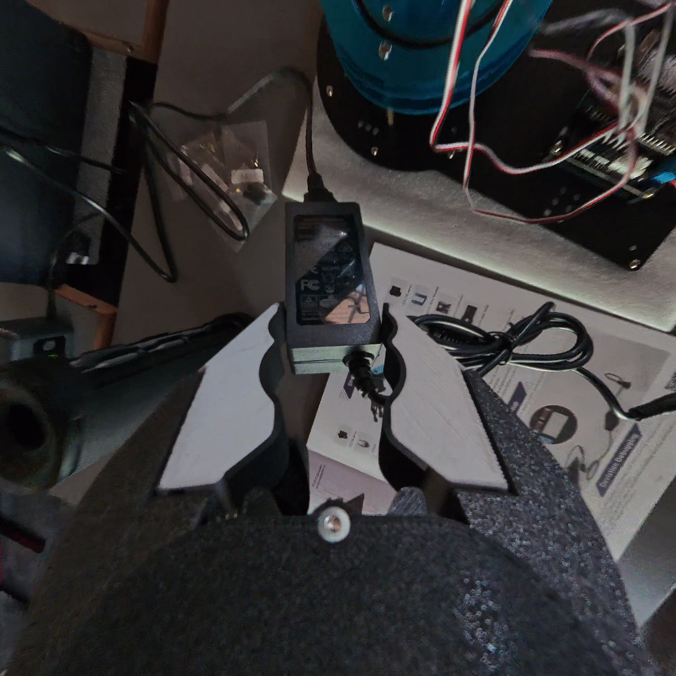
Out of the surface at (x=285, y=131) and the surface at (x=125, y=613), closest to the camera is the surface at (x=125, y=613).
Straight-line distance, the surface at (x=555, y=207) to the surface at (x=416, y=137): 11 centimeters.
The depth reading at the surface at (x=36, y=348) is 30 centimeters.
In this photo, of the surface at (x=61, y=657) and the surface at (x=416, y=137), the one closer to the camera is the surface at (x=61, y=657).
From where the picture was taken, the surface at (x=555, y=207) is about 21 centimeters away.
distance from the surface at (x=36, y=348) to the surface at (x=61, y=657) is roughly 37 centimeters
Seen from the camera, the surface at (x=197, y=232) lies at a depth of 28 centimeters.
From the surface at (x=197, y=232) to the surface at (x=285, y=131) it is 12 centimeters.
